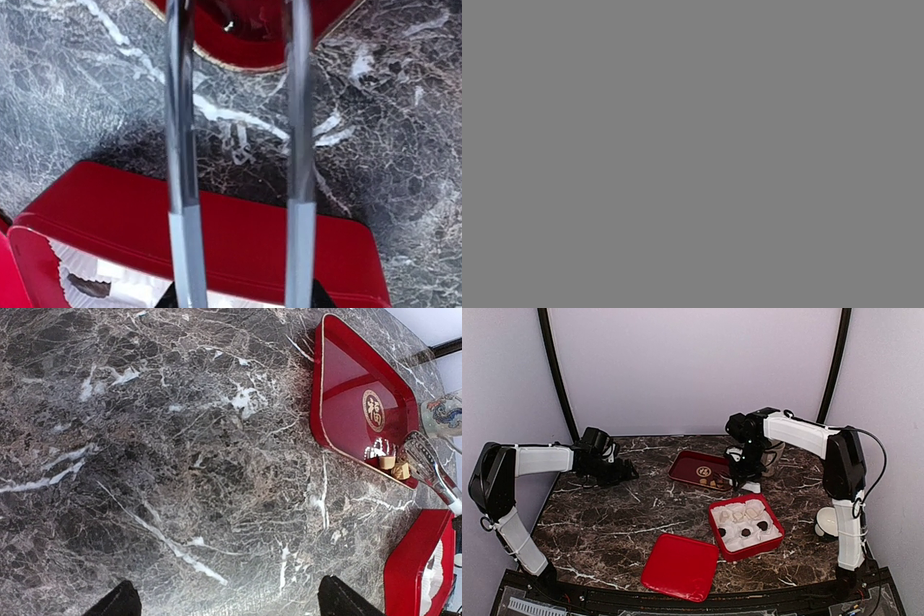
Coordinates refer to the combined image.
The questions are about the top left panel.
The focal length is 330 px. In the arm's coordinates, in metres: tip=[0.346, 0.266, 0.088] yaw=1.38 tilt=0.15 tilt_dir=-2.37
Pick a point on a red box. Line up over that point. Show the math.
Red box: pixel (234, 242)
Spot straight below the gripper: (263, 179)
Gap right in the image: about -0.010 m
Gap up in the image: about -0.014 m
Image right, in the arm's axes = (cos(yaw), sin(yaw)) = (cos(1.38), sin(1.38)) = (0.190, 0.982)
Image up, in the arm's axes = (-sin(yaw), cos(yaw)) = (-0.982, 0.190)
Move = gap right * image right + gap up * image up = -0.010 * (0.190, 0.982) + (-0.014) * (-0.982, 0.190) = (0.012, -0.012) m
Goal = tip + move = (0.346, 0.266) + (0.012, -0.012) = (0.358, 0.254) m
Length of the move = sqrt(0.012^2 + (-0.012)^2) = 0.017 m
Lined up before moving (within 0.02 m)? 0.017 < 0.02, so yes
